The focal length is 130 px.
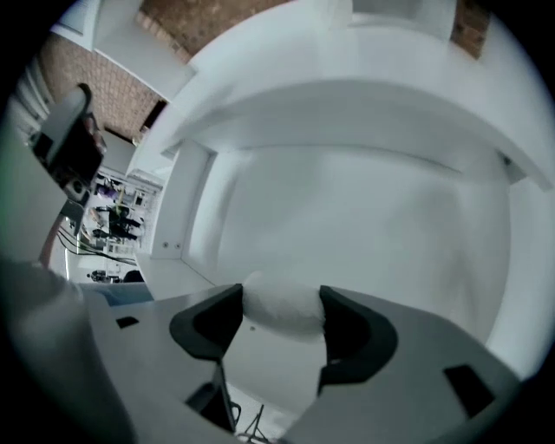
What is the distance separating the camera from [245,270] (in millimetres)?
186

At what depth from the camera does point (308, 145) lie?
0.18 m

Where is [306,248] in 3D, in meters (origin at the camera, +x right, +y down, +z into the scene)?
(0.033, 0.034, 0.158)

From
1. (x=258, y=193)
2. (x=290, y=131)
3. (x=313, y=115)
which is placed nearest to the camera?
(x=313, y=115)

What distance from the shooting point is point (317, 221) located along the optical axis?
6.22 inches

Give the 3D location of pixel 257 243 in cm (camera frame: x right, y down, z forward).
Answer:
(-3.3, 3.2, 18.5)

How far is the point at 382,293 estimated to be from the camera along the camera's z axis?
0.12m

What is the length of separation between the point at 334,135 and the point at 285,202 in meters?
0.11

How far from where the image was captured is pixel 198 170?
25.1 cm

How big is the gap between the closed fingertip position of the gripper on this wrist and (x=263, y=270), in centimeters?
7.3

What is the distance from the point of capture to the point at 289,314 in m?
0.09

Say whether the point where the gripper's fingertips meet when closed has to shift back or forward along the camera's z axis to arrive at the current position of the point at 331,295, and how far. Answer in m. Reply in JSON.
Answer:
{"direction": "back", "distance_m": 0.023}

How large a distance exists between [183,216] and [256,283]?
243 millimetres

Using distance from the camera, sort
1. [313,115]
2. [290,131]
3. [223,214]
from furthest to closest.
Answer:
[223,214], [290,131], [313,115]

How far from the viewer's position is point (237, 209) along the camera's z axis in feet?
0.68

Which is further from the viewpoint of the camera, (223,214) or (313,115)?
(223,214)

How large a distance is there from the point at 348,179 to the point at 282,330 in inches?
6.94

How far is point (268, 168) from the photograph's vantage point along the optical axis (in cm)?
19.7

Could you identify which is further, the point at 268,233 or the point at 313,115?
the point at 268,233

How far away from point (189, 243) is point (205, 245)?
0.06 meters

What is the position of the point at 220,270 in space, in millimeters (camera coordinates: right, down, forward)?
(-101, 85, 204)

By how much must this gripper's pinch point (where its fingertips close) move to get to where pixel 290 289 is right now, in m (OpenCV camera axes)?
(0.015, 0.002, -0.007)

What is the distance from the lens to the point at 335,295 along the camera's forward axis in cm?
8.2

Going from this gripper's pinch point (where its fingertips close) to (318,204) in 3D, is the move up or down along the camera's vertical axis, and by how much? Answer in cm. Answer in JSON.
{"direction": "up", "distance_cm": 7.5}

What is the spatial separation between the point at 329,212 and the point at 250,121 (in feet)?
0.53

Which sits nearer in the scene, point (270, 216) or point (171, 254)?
point (270, 216)

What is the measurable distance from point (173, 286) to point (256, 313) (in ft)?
0.60
